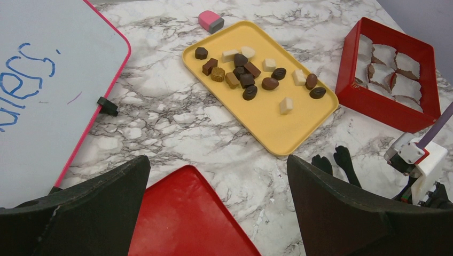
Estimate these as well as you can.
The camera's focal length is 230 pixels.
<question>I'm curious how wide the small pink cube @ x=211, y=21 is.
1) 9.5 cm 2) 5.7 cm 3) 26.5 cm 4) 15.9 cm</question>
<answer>2</answer>
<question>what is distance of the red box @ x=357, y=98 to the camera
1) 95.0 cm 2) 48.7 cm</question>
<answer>2</answer>
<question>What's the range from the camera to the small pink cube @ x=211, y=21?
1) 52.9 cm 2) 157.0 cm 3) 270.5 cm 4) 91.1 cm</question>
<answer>1</answer>
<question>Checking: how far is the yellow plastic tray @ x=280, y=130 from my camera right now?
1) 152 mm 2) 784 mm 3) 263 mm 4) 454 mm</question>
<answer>4</answer>
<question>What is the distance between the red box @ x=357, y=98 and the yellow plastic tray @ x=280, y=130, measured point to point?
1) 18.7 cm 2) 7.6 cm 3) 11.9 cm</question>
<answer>1</answer>
